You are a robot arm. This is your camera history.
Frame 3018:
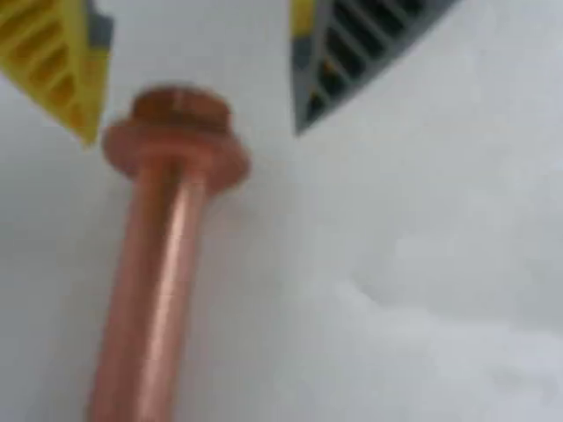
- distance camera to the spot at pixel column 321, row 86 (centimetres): 8.7
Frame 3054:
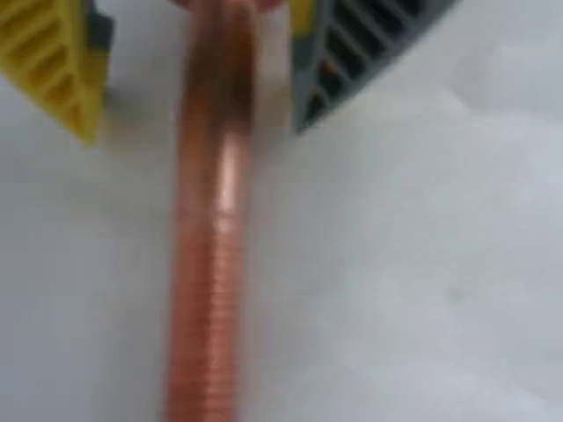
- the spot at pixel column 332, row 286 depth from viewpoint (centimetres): 13.0
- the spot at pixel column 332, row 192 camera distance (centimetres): 12.9
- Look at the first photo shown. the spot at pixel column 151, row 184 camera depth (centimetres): 11.5
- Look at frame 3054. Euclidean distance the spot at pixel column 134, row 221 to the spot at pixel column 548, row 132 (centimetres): 13.6
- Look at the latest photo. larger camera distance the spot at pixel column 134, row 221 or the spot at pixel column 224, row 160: spot at pixel column 134, row 221
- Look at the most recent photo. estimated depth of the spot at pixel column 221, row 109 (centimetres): 10.7
